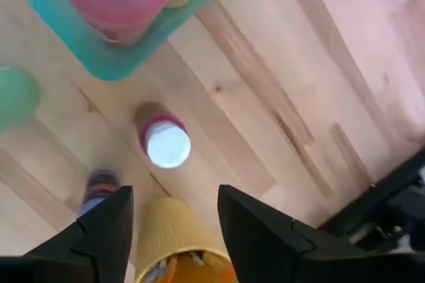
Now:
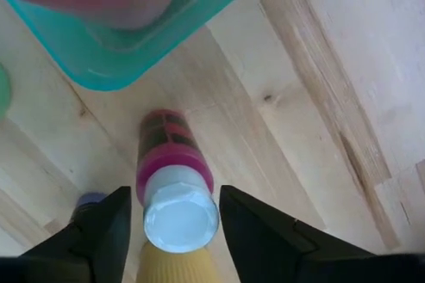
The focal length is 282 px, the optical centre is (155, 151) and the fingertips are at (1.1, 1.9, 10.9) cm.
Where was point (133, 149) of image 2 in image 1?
[129, 133]
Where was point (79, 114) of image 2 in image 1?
[88, 111]
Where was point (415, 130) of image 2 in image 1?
[323, 103]
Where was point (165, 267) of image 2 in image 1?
[160, 217]
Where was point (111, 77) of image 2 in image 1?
[115, 70]
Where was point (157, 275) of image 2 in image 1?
[155, 222]
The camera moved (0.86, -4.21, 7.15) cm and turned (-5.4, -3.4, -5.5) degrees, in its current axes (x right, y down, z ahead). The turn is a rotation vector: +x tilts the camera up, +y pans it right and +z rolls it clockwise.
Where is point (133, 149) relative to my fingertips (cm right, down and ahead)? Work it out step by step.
In image 1: (129, 133)
Lens distortion: small
With the camera's turn undone = (129, 133) rotated by (5.4, 3.4, 5.5) degrees = (149, 105)
Parallax in y = 105 - 149 = -44 px
Pixels from centre = 105 - 151 = -46 px
Depth = (focal length · move down - pixels from centre · move ahead) / parallax = (282 · (-4.21) - (-46) · 7.15) / (-44) = (-1187.22 - (-328.9)) / (-44) = -858.32 / (-44) = 19.5 cm
Right of the camera = (x - centre x) · depth / focal length = (133 - 155) · 19.5 / 282 = -1.5 cm
Down from the camera = (y - centre y) · depth / focal length = (149 - 151) · 19.5 / 282 = -0.1 cm
Offset = (right, down, depth) - fingertips = (-1.5, -0.1, 19.5) - (1.1, 1.9, 10.9) = (-2.6, -2.0, 8.6) cm
Is that point where the fingertips would close? no
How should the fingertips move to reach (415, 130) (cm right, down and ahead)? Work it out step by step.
In image 1: (323, 103)
Lens distortion: small
With the camera's turn undone = (323, 103) rotated by (5.4, 3.4, 5.5) degrees = (355, 91)
Parallax in x = 355 - 415 = -60 px
Pixels from centre = 355 - 155 = 200 px
Depth = (focal length · move right - pixels from centre · move ahead) / parallax = (282 · 0.86 - 200 · 7.15) / (-60) = (242.52 - 1430) / (-60) = -1187.48 / (-60) = 19.8 cm
Right of the camera ≈ 18.6 cm
Down from the camera ≈ -1.5 cm
Offset = (right, down, depth) - fingertips = (18.6, -1.5, 19.8) - (1.1, 1.9, 10.9) = (17.5, -3.4, 8.9) cm
Is that point where the fingertips would close? no
